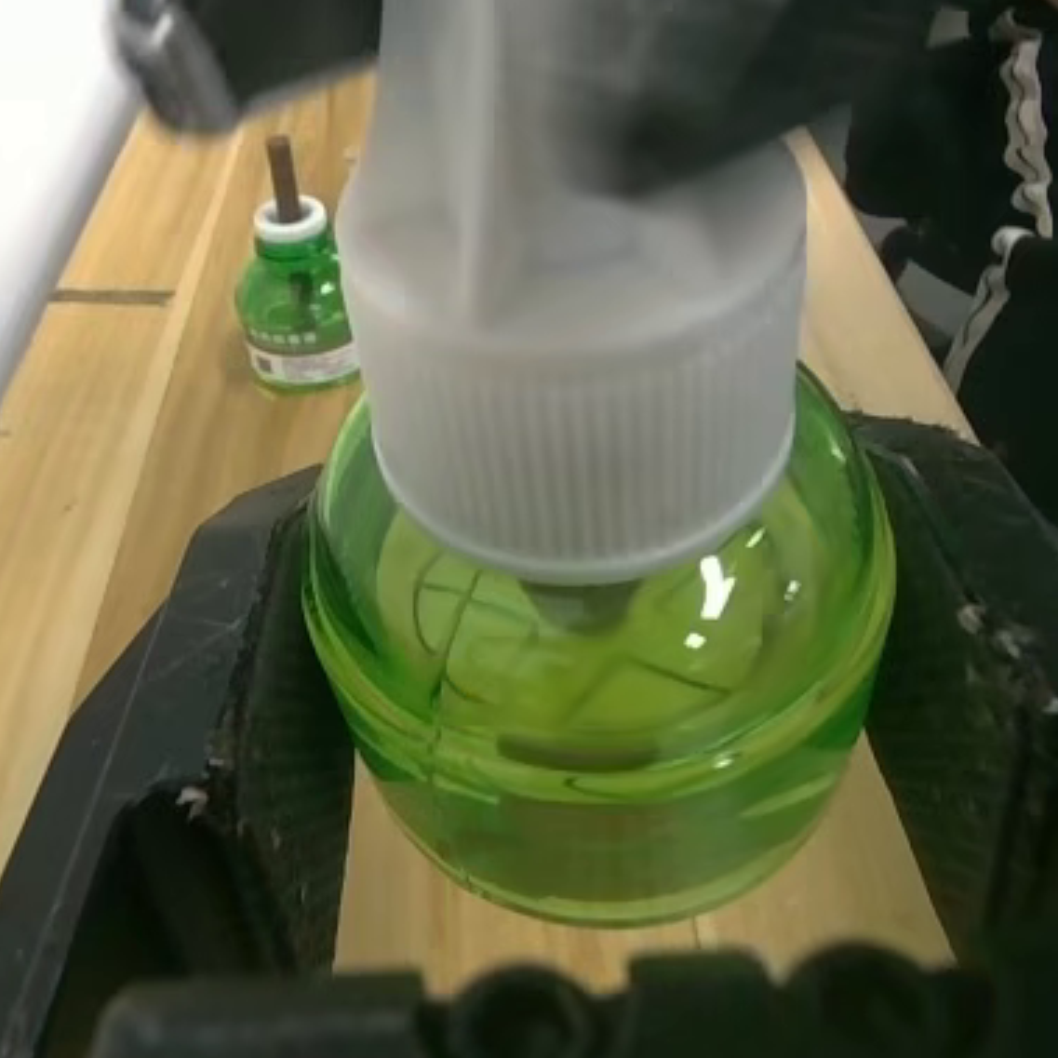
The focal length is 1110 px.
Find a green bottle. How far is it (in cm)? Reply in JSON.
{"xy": [590, 693], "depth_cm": 6.7}
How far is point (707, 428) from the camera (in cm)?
6.0
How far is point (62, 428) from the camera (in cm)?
32.8
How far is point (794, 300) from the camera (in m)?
0.062
